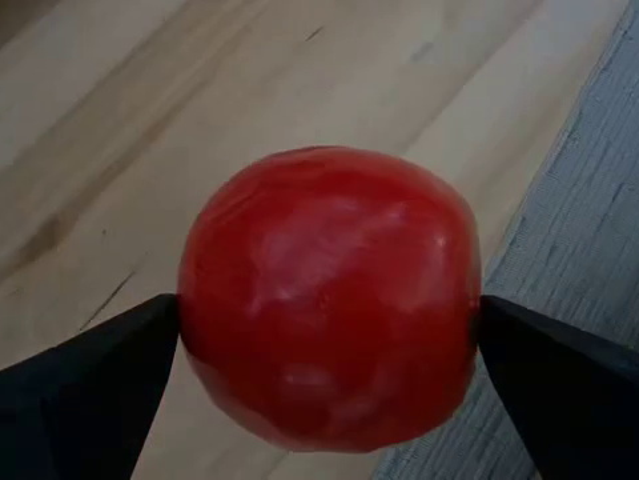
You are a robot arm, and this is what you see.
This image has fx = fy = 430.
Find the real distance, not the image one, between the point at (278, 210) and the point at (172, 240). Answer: 7.0 cm.
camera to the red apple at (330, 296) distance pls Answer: 8.5 cm.
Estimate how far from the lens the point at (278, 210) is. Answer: 8.9 cm.
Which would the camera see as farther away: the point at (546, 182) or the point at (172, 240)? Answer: The point at (546, 182).
